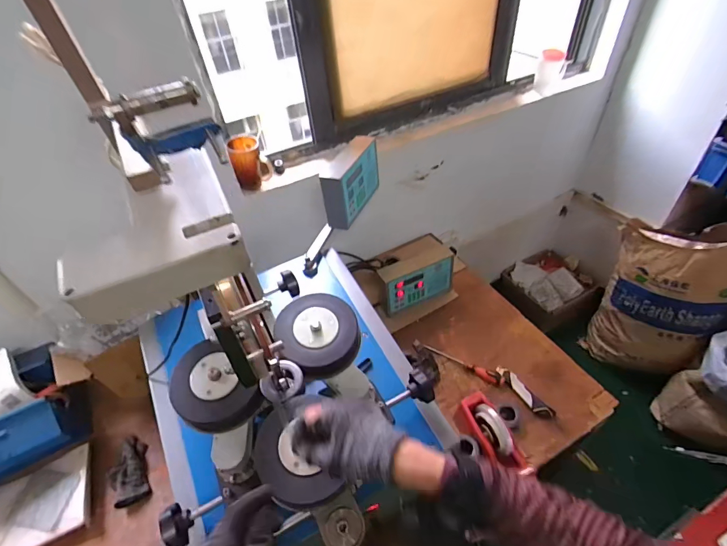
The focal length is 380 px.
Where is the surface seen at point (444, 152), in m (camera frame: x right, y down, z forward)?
(0.254, -0.379, 1.200)

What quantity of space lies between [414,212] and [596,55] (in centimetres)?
82.5

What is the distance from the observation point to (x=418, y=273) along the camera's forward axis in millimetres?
1070

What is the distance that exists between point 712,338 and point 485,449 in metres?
1.059

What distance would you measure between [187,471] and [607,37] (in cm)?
169.6

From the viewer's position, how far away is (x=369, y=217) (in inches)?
50.09

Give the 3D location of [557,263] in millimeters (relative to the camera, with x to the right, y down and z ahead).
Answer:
(932, -48, 1830)

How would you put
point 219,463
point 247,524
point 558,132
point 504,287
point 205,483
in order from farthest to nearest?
point 504,287 → point 558,132 → point 205,483 → point 219,463 → point 247,524

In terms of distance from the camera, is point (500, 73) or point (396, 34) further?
point (500, 73)

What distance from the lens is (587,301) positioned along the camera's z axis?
1.627 meters

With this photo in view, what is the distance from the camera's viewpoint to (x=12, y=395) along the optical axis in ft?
2.653

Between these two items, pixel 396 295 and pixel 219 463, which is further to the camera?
pixel 396 295

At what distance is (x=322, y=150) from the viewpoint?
107.6cm

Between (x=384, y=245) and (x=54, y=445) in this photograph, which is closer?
(x=54, y=445)

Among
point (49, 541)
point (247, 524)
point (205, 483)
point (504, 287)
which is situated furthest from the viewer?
point (504, 287)

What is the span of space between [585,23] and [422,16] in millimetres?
691

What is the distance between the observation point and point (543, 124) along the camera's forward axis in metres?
1.626

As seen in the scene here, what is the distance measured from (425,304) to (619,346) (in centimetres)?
90.4

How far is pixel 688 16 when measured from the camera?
1185mm

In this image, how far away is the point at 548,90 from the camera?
1251mm

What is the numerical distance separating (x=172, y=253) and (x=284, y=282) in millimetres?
548

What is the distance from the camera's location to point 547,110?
5.189 ft

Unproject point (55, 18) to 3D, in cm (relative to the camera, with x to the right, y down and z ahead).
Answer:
(-20.1, -16.6, 24.9)
